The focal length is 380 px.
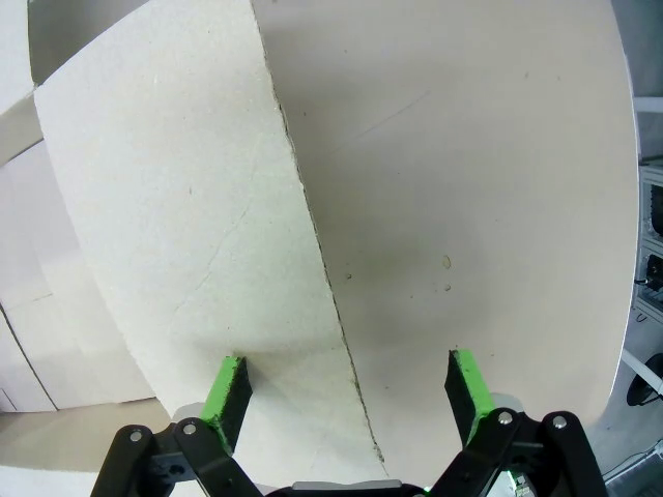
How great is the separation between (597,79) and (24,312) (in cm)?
56.8

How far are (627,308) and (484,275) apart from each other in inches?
8.06

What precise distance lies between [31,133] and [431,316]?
36.9cm

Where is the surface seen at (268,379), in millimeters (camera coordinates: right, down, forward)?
(-24, 47, 136)

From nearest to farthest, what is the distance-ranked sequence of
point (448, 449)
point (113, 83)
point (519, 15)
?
point (113, 83) → point (519, 15) → point (448, 449)

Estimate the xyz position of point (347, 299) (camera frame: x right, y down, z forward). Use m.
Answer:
(0.012, 0.034, 0.290)

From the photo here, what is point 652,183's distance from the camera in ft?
3.47

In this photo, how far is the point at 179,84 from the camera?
0.10 meters

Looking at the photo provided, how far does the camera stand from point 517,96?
0.24 meters

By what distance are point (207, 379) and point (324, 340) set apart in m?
0.05

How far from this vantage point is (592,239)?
0.29 m

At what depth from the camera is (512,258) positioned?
28.8cm

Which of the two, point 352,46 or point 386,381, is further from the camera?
point 386,381

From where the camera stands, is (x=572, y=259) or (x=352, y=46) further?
(x=572, y=259)

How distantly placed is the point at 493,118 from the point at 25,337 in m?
0.47

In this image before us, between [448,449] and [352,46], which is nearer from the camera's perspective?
[352,46]

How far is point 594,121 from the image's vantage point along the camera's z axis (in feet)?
0.83

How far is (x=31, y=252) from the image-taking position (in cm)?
25.5

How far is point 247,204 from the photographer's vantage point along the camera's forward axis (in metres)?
0.11

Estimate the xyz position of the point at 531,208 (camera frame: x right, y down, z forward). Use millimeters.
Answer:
(163, -39, 275)

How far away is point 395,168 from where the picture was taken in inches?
10.21

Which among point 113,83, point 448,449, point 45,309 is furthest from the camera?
point 448,449
